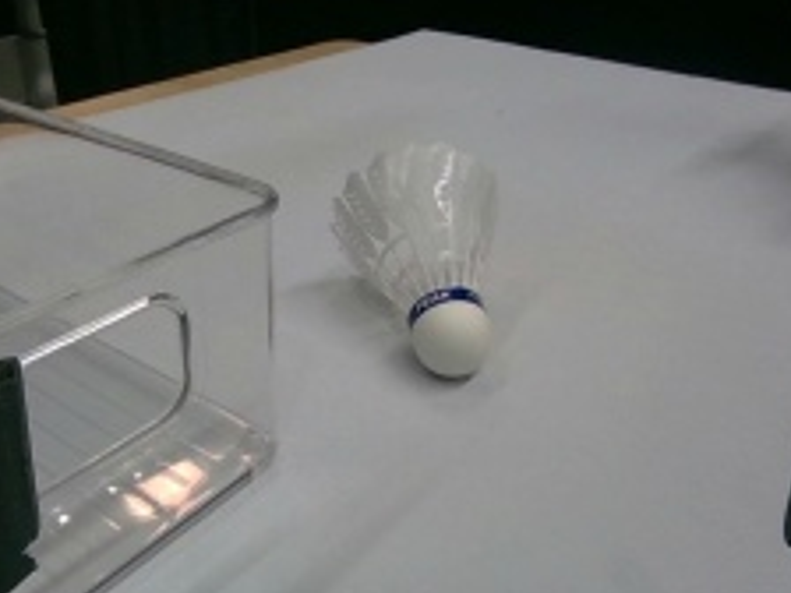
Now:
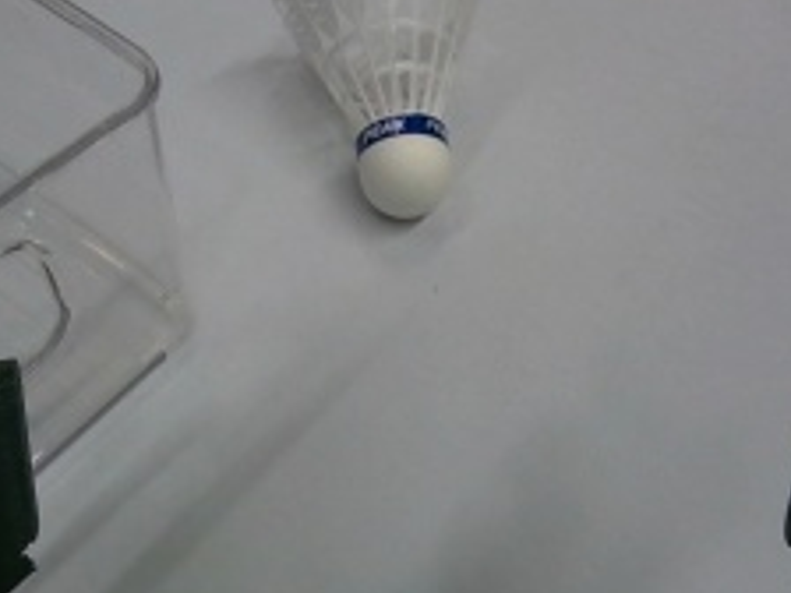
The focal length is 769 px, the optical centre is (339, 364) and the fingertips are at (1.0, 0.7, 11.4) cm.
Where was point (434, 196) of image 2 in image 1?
[479, 357]
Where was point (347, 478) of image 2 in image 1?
[430, 571]
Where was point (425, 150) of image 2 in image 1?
[469, 314]
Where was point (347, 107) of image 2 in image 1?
[398, 298]
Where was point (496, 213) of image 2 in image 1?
[534, 375]
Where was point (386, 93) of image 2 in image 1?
[432, 275]
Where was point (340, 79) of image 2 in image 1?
[392, 273]
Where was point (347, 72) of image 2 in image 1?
[398, 266]
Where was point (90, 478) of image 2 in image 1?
[186, 570]
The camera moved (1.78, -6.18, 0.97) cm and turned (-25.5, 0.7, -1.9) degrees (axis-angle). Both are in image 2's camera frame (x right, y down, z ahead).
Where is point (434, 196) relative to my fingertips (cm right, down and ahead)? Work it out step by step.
Same point in image 1: (479, 357)
Lens distortion: small
With the camera's turn undone = (479, 357) rotated by (25.5, -0.7, 1.9) degrees = (490, -6)
Shift in y = -6 − 196 = -202 px
Pixels from centre = -6 − 364 = -370 px
Depth = (focal length × move down − pixels from centre × move ahead) ÷ shift = (769 × (-6.18) − (-370) × 0.97) ÷ (-202) = (-4752.42 − (-358.9)) ÷ (-202) = -4393.52 ÷ (-202) = 21.8 cm
Right of the camera = (x − centre x) × depth ÷ focal length = (434 − 339) × 21.8 ÷ 769 = 2.7 cm
Down from the camera = (y − centre y) × depth ÷ focal length = (196 − 364) × 21.8 ÷ 769 = -4.8 cm
From the fingertips = (right, down, depth) − fingertips = (2.7, -4.8, 21.8) − (1.0, 0.7, 11.4) = (1.7, -5.5, 10.4) cm
Would the fingertips close on that exact spot? no
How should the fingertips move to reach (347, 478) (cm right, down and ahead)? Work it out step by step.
Same point in image 1: (430, 571)
Lens distortion: small
With the camera's turn undone = (430, 571) rotated by (25.5, -0.7, 1.9) degrees = (418, 225)
Shift in y = 225 − 478 = -253 px
Pixels from centre = 225 − 364 = -139 px
Depth = (focal length × move down − pixels from centre × move ahead) ÷ shift = (769 × (-6.18) − (-139) × 0.97) ÷ (-253) = (-4752.42 − (-134.83)) ÷ (-253) = -4617.59 ÷ (-253) = 18.3 cm
Right of the camera = (x − centre x) × depth ÷ focal length = (347 − 339) × 18.3 ÷ 769 = 0.2 cm
Down from the camera = (y − centre y) × depth ÷ focal length = (478 − 364) × 18.3 ÷ 769 = 2.7 cm
From the fingertips = (right, down, depth) − fingertips = (0.2, 2.7, 18.3) − (1.0, 0.7, 11.4) = (-0.8, 2.0, 6.9) cm
Would the fingertips close on that exact spot? no
